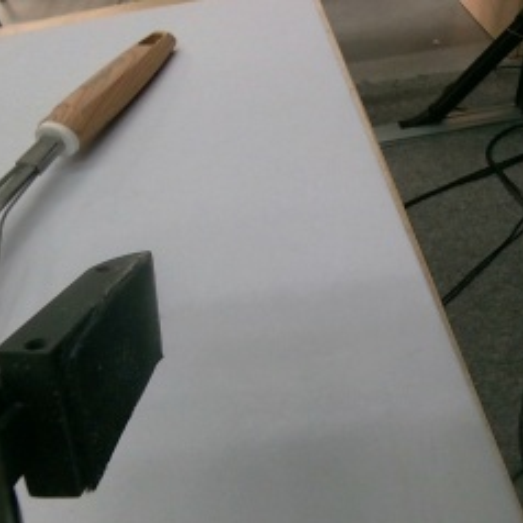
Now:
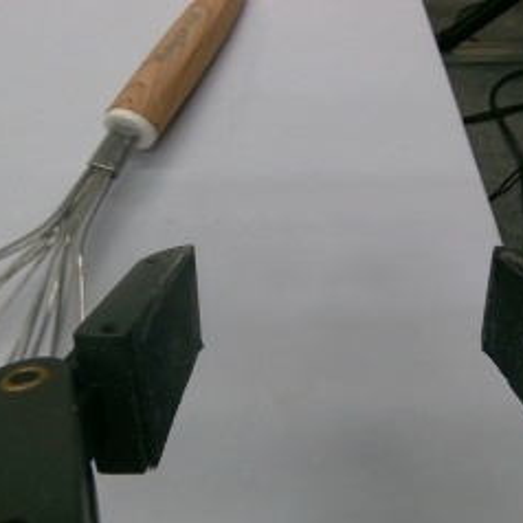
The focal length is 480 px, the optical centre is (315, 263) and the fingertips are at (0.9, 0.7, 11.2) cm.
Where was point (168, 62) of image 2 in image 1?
[91, 89]
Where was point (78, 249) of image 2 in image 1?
out of view
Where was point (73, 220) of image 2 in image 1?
out of view
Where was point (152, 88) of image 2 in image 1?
[75, 108]
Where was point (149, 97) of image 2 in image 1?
[71, 113]
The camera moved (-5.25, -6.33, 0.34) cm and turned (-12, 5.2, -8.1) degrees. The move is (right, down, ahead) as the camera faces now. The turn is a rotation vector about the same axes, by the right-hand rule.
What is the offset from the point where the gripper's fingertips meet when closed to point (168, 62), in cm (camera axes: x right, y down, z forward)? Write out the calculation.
In image 1: (91, 89)
Lens distortion: small
With the camera's turn undone = (91, 89) rotated by (12, -5.2, 8.1) degrees = (44, -89)
Parallax in y = -89 − 62 = -151 px
Pixels from centre = -89 − 263 = -352 px
Depth = (focal length × move down − pixels from centre × move ahead) / parallax = (480 × (-6.33) − (-352) × 0.34) / (-151) = (-3038.4 − (-119.68)) / (-151) = -2918.72 / (-151) = 19.3 cm
Right of the camera = (x − centre x) × depth / focal length = (168 − 315) × 19.3 / 480 = -5.9 cm
Down from the camera = (y − centre y) × depth / focal length = (62 − 263) × 19.3 / 480 = -8.1 cm
Offset = (right, down, depth) − fingertips = (-5.9, -8.1, 19.3) − (0.9, 0.7, 11.2) = (-6.8, -8.8, 8.1) cm
Would the fingertips close on that exact spot? no
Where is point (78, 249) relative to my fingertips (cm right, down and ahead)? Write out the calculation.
In image 1: out of view, so can't triangulate
Depth by eye ≈ 16.9 cm
Right of the camera = (x − centre x) × depth / focal length = (78 − 315) × 16.9 / 480 = -8.3 cm
Down from the camera = (y − centre y) × depth / focal length = (249 − 263) × 16.9 / 480 = -0.5 cm
Offset = (right, down, depth) − fingertips = (-8.3, -0.5, 16.9) − (0.9, 0.7, 11.2) = (-9.2, -1.2, 5.7) cm
Would the fingertips close on that exact spot? no
